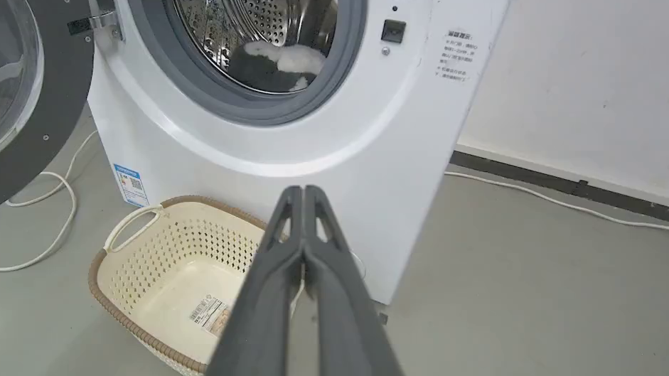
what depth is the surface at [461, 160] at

1.031 m or so.

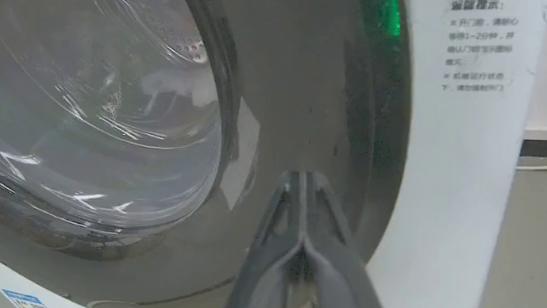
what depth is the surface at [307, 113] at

0.180 m or so.

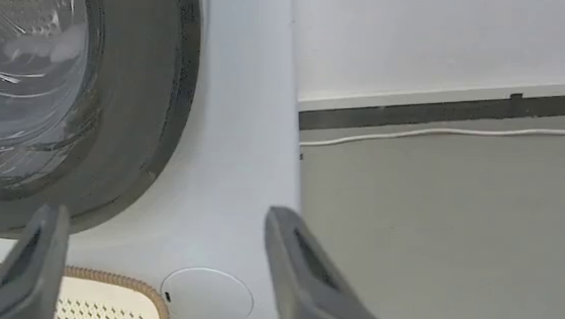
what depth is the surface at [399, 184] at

0.929 m or so.

